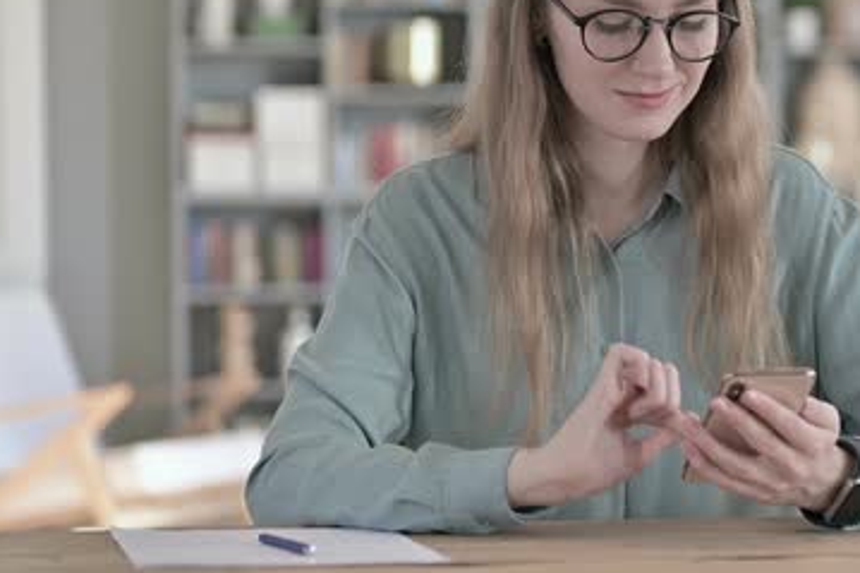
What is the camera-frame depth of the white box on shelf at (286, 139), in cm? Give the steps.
Edges: (290, 86), (290, 193)
True span parallel to the image plane ≈ 35.7 cm
Apparent span = 193 − 86 = 107 px
Focal length ≈ 2390 px
Distance = focal length × true span ÷ apparent span = 2390 × 35.7 ÷ 107 = 797.4 cm
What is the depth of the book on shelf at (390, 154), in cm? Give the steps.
Edges: (333, 152), (439, 152)
True span parallel to the image plane ≈ 35.7 cm
Apparent span = 439 − 333 = 106 px
Distance = focal length × true span ÷ apparent span = 2390 × 35.7 ÷ 106 = 804.9 cm
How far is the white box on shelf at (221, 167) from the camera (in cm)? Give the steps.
Edges: (186, 163), (256, 163)
True span parallel to the image plane ≈ 23.3 cm
Apparent span = 256 − 186 = 70 px
Distance = focal length × true span ÷ apparent span = 2390 × 23.3 ÷ 70 = 795.5 cm
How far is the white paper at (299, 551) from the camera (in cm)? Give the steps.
Edges: (120, 549), (430, 546)
True span parallel to the image plane ≈ 24.8 cm
Apparent span = √((430 − 120)² + (549 − 546)²) = 310 px
Distance = focal length × true span ÷ apparent span = 2390 × 24.8 ÷ 310 = 191.2 cm
